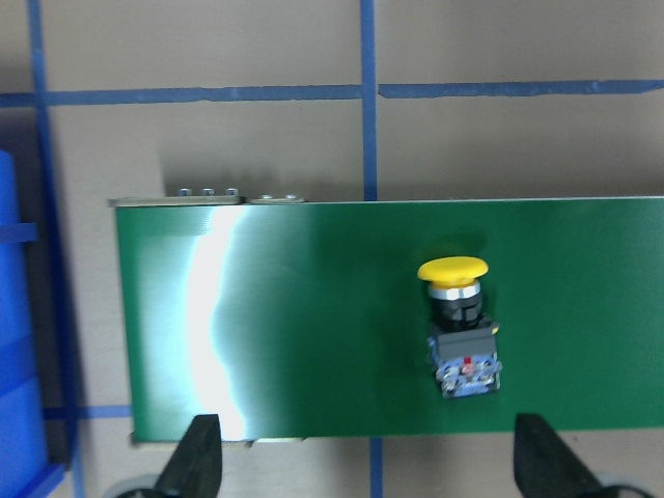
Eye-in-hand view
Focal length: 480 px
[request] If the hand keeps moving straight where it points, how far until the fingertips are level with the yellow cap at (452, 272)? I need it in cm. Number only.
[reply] 12.9
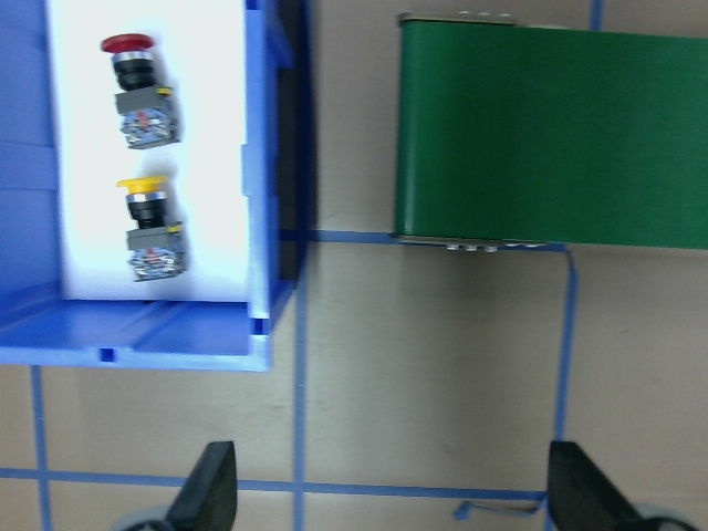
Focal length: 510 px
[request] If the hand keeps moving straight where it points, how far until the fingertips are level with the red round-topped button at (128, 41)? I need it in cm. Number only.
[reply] 23.1
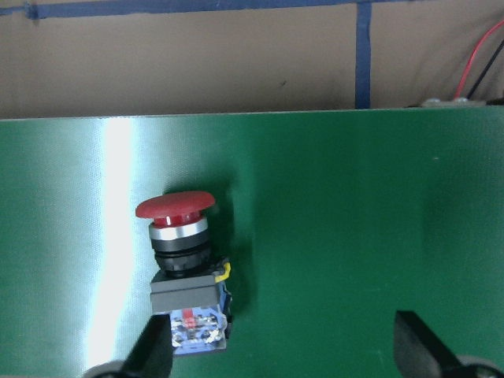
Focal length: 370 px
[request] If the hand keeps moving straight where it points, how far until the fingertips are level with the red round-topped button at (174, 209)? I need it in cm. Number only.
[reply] 1.9
